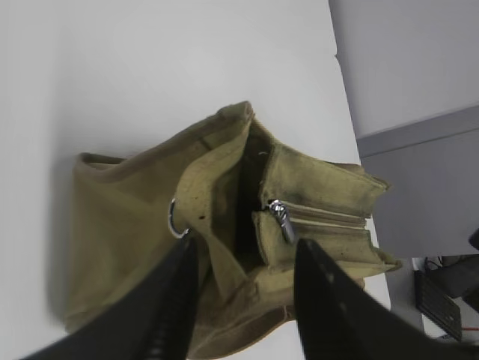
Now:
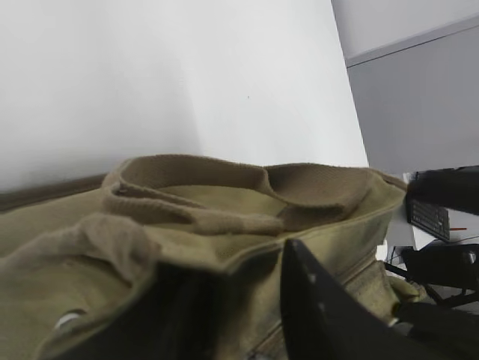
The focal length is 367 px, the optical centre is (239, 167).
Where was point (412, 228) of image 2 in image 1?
[422, 316]
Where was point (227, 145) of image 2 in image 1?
hidden
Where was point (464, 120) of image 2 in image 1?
[470, 209]
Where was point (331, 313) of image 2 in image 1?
on the gripper
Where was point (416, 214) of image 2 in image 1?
[425, 301]
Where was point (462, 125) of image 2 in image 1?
[468, 214]
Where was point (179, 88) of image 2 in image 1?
hidden
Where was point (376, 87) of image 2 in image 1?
[388, 173]
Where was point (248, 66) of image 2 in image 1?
[281, 115]
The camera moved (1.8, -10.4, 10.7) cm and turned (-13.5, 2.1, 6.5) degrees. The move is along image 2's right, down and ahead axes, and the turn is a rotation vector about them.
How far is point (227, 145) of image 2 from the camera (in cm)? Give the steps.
Same point in image 1: hidden, so can't triangulate
Depth ≈ 41.7 cm
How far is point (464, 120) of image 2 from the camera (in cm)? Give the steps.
Same point in image 1: (470, 209)
Lens distortion: small
Without the rotation = (470, 209) rotated by (13.5, -2.1, -6.5) degrees = (452, 97)
Shift in y = 97 − 120 = -23 px
Pixels from centre = 97 − 167 = -70 px
Depth = (focal length × move down − pixels from centre × move ahead) ÷ shift = (367 × (-10.4) − (-70) × 10.7) ÷ (-23) = (-3816.8 − (-749)) ÷ (-23) = -3067.8 ÷ (-23) = 133.4 cm
